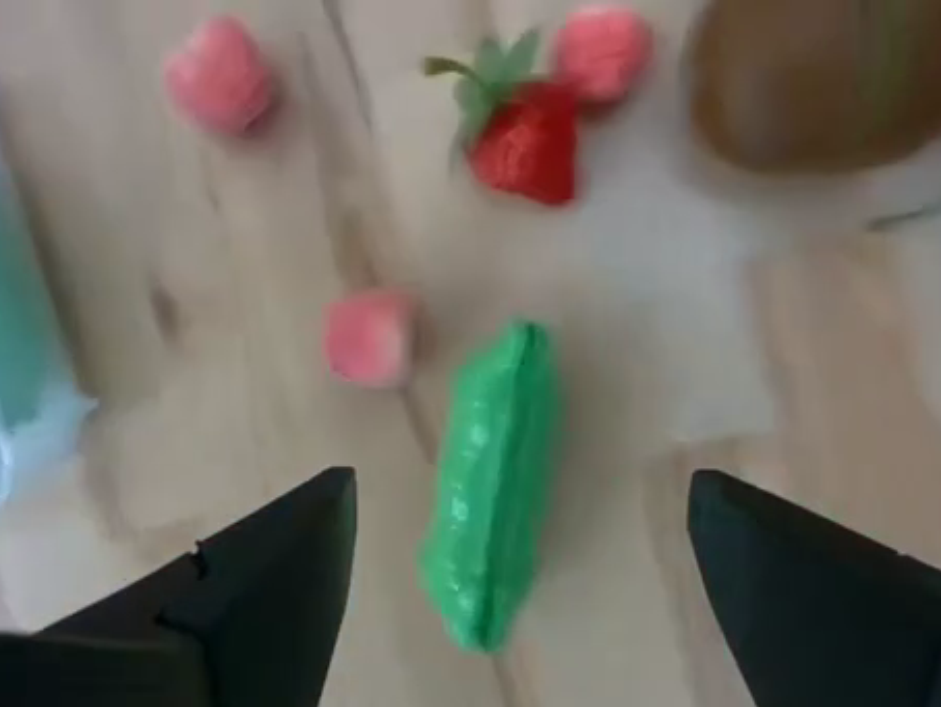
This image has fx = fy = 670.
Query: Suppose the fingers open to 3 inches. Is the green pod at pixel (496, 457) narrow enough to slip between them?
Result: yes
Query: If the green pod at pixel (496, 457) marks the destination, how far should the red toy strawberry at pixel (521, 110) travel left/right, up/down and forward/back as the camera sees it?
Result: 0 inches left, 4 inches down, 0 inches forward
